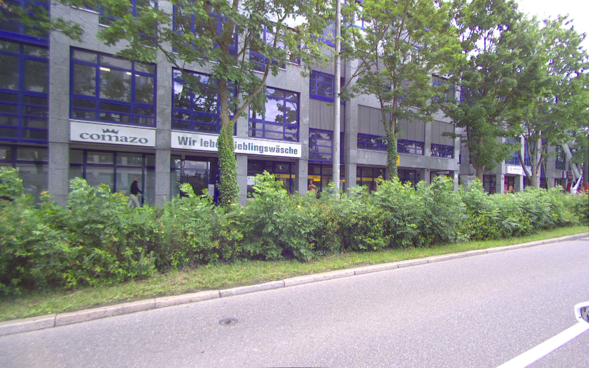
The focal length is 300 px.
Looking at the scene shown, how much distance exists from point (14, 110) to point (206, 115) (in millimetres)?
7166

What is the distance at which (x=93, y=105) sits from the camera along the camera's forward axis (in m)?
12.4

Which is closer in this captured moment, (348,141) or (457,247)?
(457,247)

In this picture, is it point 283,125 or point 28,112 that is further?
point 283,125

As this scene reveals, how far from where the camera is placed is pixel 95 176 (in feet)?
47.9

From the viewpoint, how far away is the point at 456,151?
2530cm

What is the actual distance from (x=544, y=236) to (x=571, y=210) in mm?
4642

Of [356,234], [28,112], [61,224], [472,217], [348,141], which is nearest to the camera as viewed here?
[61,224]

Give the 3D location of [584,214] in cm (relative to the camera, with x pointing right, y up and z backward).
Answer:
(1262, -119, -1322)

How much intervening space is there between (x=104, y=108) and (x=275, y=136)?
315 inches

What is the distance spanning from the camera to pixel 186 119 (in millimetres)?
14249

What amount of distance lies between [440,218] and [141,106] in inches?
497

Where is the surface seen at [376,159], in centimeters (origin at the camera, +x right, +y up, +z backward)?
(543, 178, -2049)

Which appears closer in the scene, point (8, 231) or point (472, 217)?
point (8, 231)

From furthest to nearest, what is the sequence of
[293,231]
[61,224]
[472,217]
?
[472,217]
[293,231]
[61,224]

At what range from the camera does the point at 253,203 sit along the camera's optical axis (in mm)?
5589

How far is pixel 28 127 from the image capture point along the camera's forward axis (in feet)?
38.5

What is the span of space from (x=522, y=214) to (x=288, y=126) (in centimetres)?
1131

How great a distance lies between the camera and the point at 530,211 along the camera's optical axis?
10.7m

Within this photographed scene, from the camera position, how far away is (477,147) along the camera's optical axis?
60.8 ft

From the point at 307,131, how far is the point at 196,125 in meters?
6.23

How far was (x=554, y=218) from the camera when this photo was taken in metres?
12.2

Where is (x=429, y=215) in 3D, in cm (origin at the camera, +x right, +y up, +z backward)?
(349, -73, -797)
